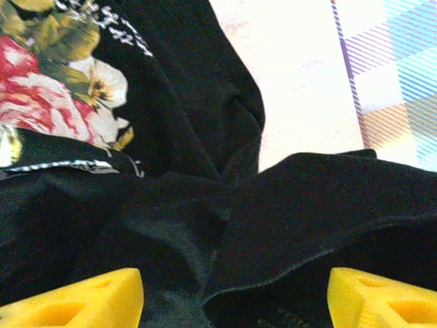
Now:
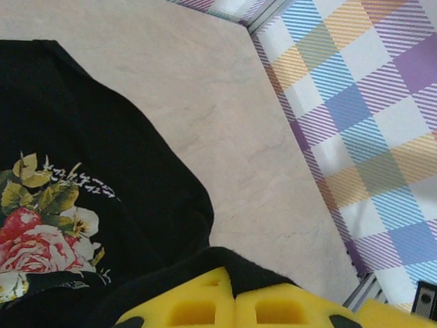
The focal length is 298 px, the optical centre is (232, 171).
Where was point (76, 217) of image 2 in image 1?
[94, 74]
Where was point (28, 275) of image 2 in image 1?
[21, 130]
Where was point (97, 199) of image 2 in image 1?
[127, 54]
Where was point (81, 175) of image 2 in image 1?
[105, 10]
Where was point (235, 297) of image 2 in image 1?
on the gripper
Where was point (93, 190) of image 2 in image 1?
[123, 38]
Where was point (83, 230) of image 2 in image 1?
[103, 96]
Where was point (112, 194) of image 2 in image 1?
[149, 52]
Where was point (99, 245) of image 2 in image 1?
[125, 123]
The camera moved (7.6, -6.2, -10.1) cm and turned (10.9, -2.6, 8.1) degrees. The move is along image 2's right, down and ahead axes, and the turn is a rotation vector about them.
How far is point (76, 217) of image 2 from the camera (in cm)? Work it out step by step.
In image 1: (94, 74)
Lens distortion: small
With the camera's turn undone = (94, 74) rotated by (-10.9, 2.6, -8.1) degrees = (107, 153)
Parallax in y = 153 - 217 = -64 px
Pixels from centre = 153 - 171 = -18 px
Depth = (focal length * move down - pixels from centre * move ahead) / parallax = (298 * (-6.2) - (-18) * (-10.1)) / (-64) = (-1847.6 - 181.8) / (-64) = -2029.4 / (-64) = 31.7 cm
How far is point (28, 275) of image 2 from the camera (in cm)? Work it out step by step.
In image 1: (21, 130)
Lens distortion: small
With the camera's turn undone = (21, 130) rotated by (-10.9, 2.6, -8.1) degrees = (41, 215)
Parallax in y = 215 - 275 = -60 px
Pixels from centre = 215 - 171 = 44 px
Depth = (focal length * move down - pixels from centre * move ahead) / parallax = (298 * (-6.2) - 44 * (-10.1)) / (-60) = (-1847.6 - (-444.4)) / (-60) = -1403.2 / (-60) = 23.4 cm
